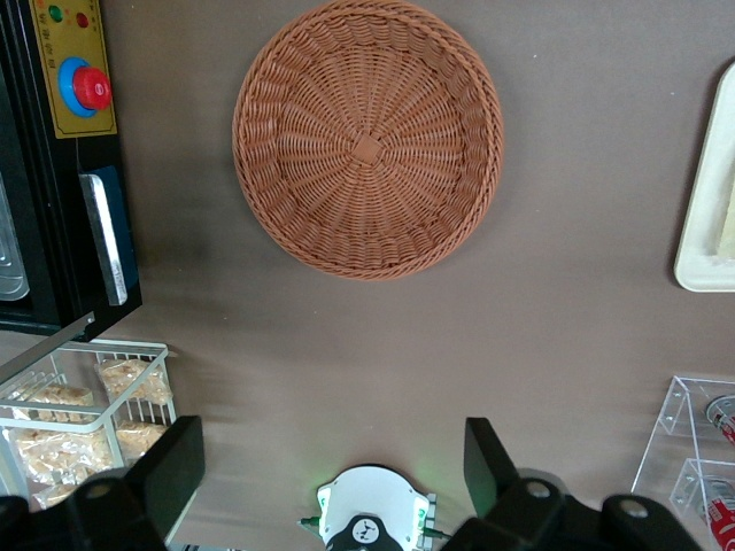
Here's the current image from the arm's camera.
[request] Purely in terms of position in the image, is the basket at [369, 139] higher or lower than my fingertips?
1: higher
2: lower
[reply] 1
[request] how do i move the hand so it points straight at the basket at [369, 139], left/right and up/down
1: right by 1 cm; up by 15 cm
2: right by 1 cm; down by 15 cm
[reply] 1
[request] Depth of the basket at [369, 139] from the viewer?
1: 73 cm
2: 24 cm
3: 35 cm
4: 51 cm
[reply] 4
